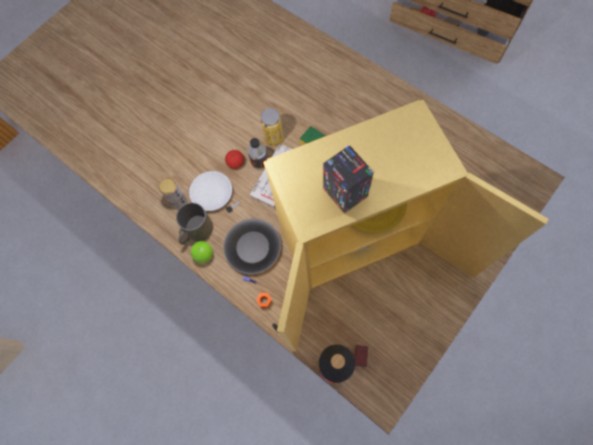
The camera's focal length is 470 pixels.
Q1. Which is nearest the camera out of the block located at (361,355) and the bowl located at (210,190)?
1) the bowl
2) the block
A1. 2) the block

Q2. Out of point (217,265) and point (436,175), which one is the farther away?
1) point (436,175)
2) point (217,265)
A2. 2) point (217,265)

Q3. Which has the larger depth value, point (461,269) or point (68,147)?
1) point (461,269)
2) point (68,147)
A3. 2) point (68,147)

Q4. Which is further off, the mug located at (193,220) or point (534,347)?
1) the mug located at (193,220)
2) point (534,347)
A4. 2) point (534,347)

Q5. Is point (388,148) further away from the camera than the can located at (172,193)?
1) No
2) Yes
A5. 1) No

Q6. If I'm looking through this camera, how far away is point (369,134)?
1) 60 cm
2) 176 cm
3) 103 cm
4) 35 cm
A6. 3) 103 cm

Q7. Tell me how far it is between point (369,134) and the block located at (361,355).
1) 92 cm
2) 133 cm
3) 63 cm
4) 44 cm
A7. 3) 63 cm

